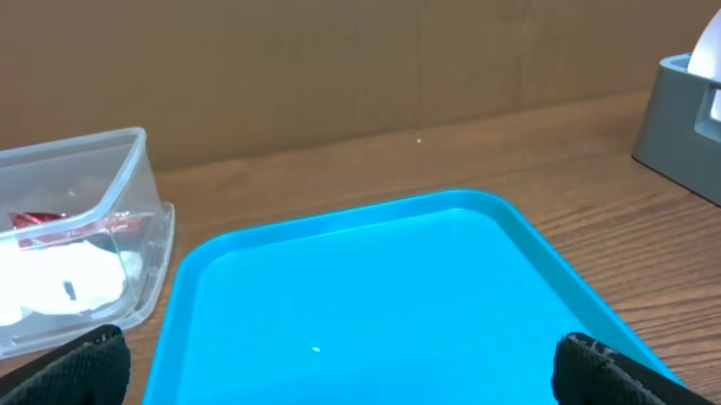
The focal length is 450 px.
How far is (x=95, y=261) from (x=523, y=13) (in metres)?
0.558

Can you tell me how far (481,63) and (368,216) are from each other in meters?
0.305

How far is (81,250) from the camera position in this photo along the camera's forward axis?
0.310 m

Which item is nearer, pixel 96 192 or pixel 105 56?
pixel 96 192

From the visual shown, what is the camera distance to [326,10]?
20.78 inches

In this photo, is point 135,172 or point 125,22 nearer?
point 135,172

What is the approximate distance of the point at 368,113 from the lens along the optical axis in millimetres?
605

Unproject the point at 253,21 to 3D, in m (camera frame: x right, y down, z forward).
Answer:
(-0.128, -0.216, 0.520)

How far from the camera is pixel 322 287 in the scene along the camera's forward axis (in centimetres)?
35.9

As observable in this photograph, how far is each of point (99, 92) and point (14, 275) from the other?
303 mm

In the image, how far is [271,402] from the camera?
27.4 centimetres

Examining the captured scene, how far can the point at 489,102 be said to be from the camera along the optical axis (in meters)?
0.629

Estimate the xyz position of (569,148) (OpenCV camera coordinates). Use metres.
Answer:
(0.240, -0.062, 0.520)

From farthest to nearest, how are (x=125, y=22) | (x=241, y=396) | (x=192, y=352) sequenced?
(x=125, y=22)
(x=192, y=352)
(x=241, y=396)

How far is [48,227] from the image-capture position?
289 mm

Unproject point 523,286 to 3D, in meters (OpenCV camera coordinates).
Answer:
(0.121, 0.062, 0.338)

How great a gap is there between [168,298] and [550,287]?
0.301m

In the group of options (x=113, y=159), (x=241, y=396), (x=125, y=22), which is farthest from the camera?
(x=125, y=22)

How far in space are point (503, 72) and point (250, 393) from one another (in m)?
0.517

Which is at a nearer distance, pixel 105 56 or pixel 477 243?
pixel 477 243

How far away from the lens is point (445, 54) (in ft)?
1.909

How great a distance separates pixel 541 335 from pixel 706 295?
0.124m

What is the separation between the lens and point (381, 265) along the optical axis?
0.375 metres
